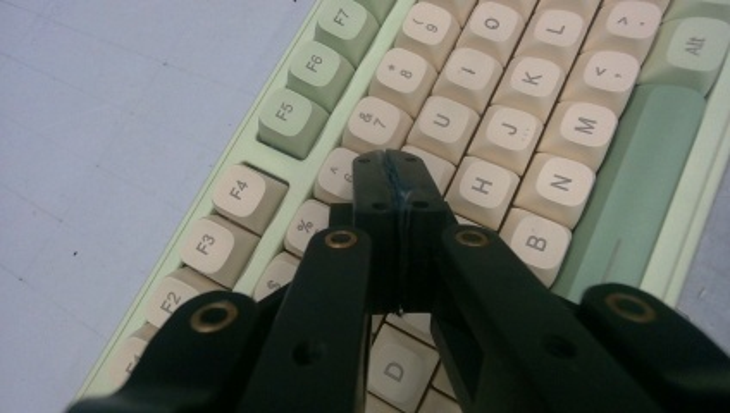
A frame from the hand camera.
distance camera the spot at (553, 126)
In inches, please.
4.3 inches
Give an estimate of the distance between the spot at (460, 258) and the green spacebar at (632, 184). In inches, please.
2.5 inches
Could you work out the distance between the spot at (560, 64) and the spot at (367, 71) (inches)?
2.4 inches
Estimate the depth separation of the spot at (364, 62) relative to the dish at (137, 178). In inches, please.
not in this picture
